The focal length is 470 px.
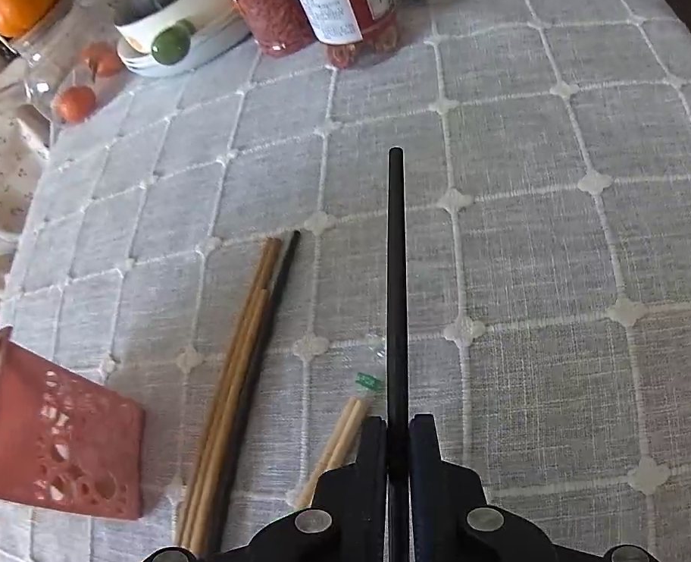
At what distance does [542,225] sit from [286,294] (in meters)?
0.131

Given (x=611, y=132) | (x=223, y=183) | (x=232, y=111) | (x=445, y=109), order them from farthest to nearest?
(x=232, y=111) > (x=223, y=183) > (x=445, y=109) > (x=611, y=132)

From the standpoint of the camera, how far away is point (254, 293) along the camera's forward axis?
241mm

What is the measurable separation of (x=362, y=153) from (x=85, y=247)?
225 millimetres

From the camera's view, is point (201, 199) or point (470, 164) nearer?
point (470, 164)

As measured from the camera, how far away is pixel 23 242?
0.373 m

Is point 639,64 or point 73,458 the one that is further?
point 639,64

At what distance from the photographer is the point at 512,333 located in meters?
0.187

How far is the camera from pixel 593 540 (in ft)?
0.448

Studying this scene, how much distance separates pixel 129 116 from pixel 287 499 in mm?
367

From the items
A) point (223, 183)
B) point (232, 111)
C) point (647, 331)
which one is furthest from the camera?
point (232, 111)

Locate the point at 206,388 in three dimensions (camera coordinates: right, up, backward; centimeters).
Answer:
(-7.3, -5.4, -22.9)

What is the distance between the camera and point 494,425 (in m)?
0.173

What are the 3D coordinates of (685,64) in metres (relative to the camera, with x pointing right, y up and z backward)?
(0.204, 0.140, -0.209)

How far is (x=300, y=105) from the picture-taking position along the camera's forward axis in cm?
30.2

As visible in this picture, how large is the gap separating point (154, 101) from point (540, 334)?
37.7cm

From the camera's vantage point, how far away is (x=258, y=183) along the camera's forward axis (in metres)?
0.281

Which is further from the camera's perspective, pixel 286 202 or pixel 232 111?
pixel 232 111

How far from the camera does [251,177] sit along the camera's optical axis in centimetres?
28.6

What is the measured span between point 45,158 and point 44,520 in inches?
19.31

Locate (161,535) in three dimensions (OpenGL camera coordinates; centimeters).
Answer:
(-9.8, -12.7, -20.1)

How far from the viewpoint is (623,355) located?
0.164 m

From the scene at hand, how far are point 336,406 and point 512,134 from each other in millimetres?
167
